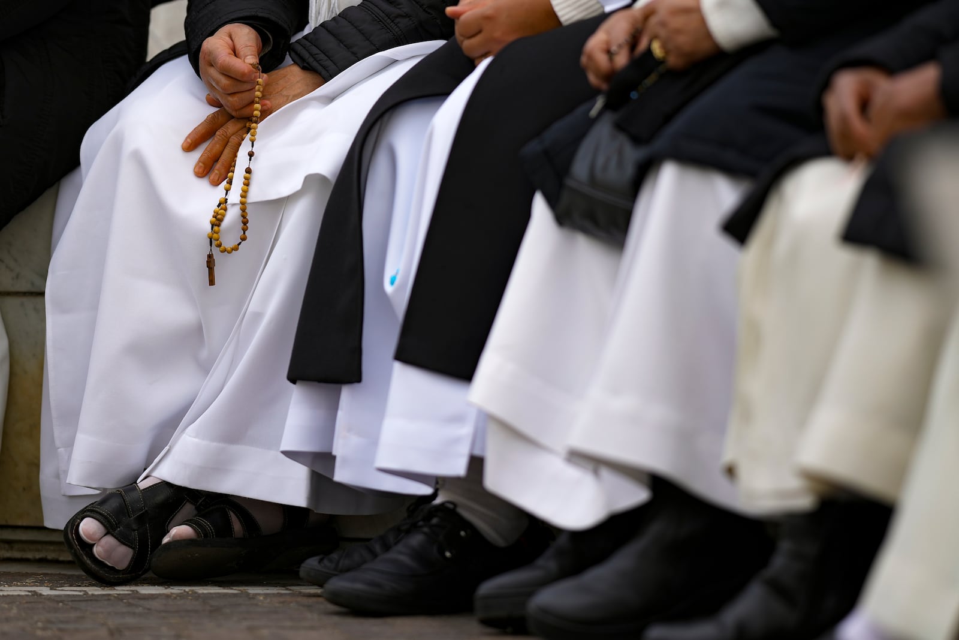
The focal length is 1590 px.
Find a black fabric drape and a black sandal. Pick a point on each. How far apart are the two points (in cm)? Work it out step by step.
Black fabric drape: pixel (488, 201), depth ≈ 158.6 cm
Black sandal: pixel (244, 548), depth ≈ 182.1 cm
Offset across the image ≈ 47.0 cm
Depth offset = 182.1 - 158.6 = 23.5 cm
Distance = sqrt(offset across the image^2 + depth offset^2) = sqrt(47.0^2 + 23.5^2) = 52.5 cm
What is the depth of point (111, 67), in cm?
228.4
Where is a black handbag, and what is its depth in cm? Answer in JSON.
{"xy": [613, 144], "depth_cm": 140.8}
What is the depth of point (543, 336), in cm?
143.4
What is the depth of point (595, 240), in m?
1.45
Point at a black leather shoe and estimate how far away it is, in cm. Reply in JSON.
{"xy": [433, 567], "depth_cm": 153.9}
